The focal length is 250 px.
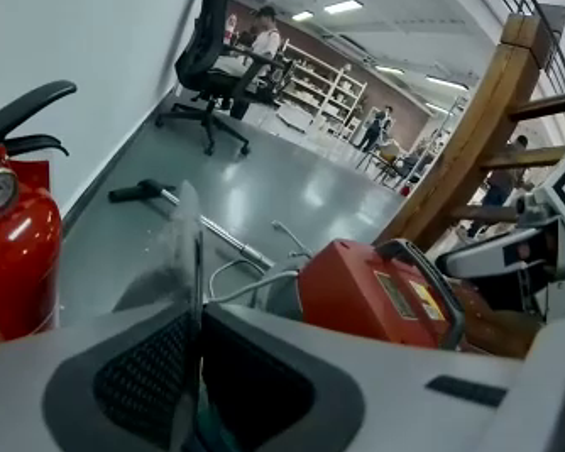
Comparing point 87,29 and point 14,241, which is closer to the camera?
point 14,241

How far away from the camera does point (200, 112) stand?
146.0cm

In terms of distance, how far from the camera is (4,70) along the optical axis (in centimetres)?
11.9

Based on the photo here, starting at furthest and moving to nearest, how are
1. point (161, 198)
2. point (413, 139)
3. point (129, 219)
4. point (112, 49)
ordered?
point (413, 139) > point (161, 198) > point (129, 219) > point (112, 49)

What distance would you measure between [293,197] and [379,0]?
406.5 cm

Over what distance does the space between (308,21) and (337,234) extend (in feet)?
17.848

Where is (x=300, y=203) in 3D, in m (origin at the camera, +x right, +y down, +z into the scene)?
(0.105, -0.125, 1.518)

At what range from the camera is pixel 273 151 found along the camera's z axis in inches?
84.19

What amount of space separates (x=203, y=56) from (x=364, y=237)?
141.1 centimetres

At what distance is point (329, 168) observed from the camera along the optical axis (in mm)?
2705

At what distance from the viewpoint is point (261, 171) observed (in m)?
1.598

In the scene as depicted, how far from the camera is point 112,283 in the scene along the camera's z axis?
0.507 meters

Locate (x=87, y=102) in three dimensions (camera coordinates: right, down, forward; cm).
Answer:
(-37.9, -24.5, 36.4)

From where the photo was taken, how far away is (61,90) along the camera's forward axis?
11.7 centimetres

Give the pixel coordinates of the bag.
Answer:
[188, 248]

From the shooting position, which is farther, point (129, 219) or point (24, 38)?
point (129, 219)

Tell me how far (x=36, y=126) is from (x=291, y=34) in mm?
6048

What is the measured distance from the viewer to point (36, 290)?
5.33 inches
